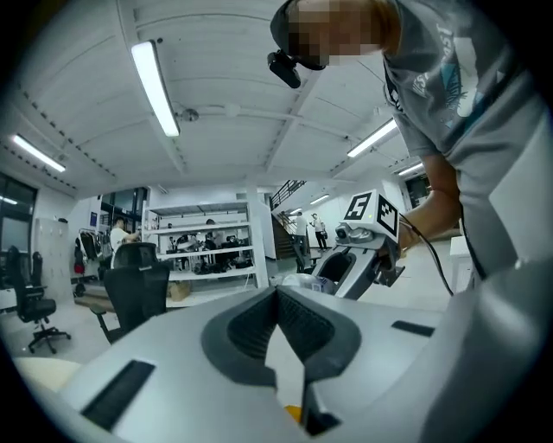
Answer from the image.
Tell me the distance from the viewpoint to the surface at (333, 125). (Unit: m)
Looks like 1.98 metres.
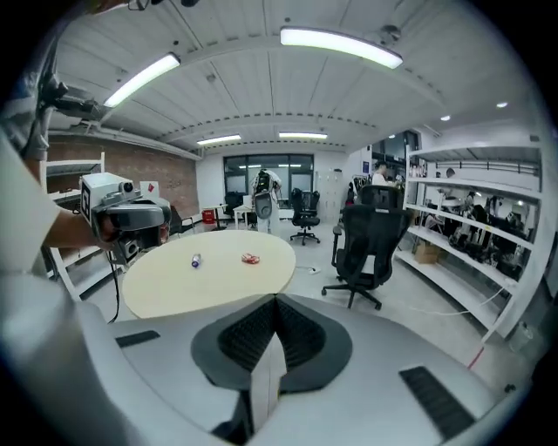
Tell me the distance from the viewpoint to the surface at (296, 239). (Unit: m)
Looks like 3.15 metres.
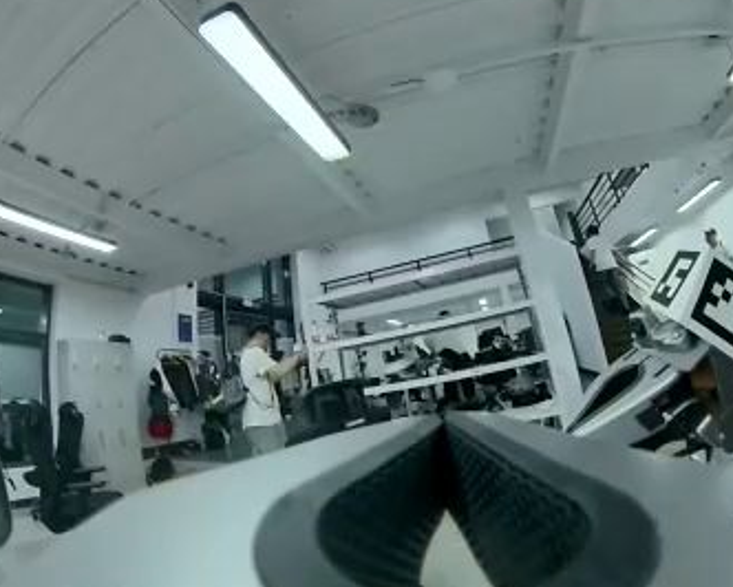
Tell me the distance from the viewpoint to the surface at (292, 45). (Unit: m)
Looks like 1.62 metres.
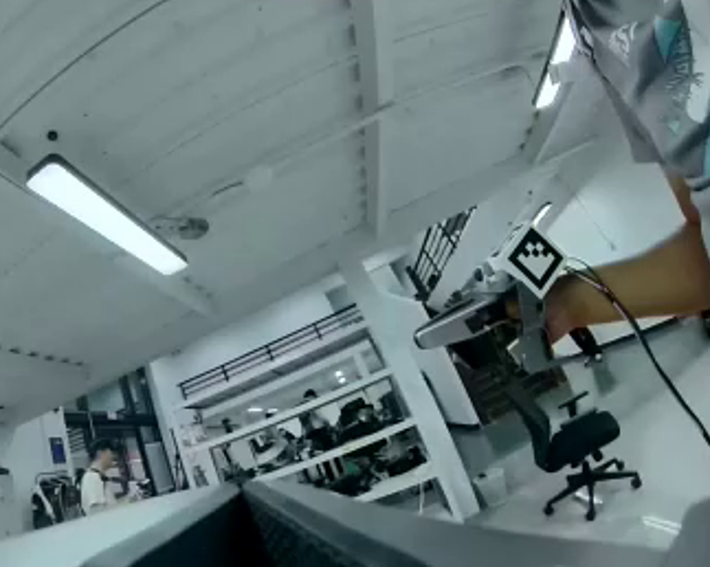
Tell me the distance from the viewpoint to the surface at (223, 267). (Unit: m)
Looks like 3.01 metres.
